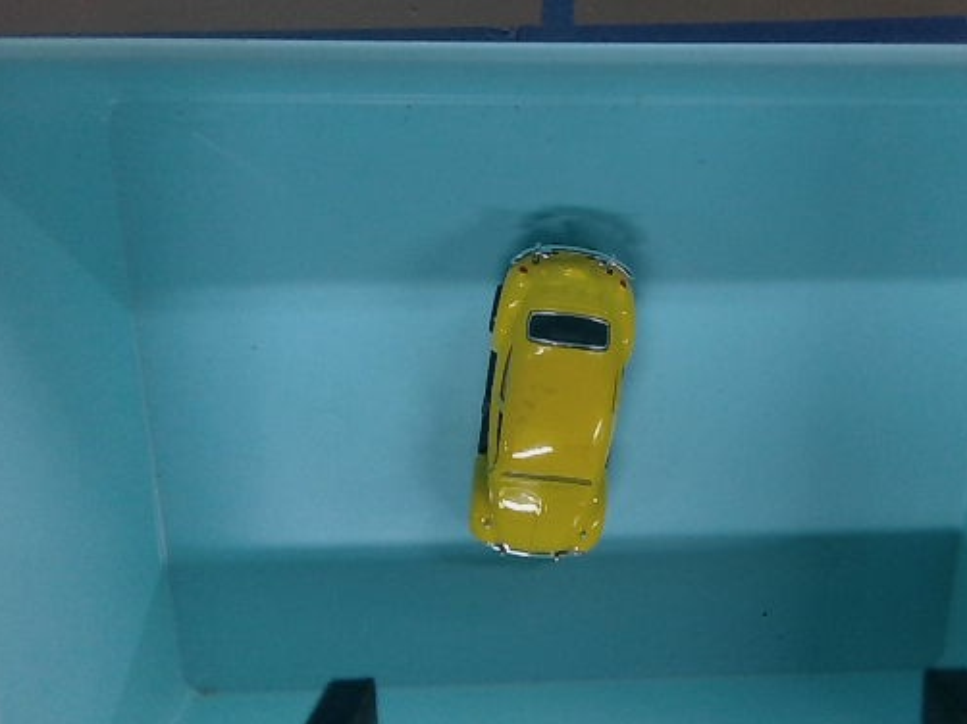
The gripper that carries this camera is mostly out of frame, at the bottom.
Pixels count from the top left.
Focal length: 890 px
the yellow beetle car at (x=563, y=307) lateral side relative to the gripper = Left.
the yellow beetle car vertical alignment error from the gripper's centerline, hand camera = 7 cm up.
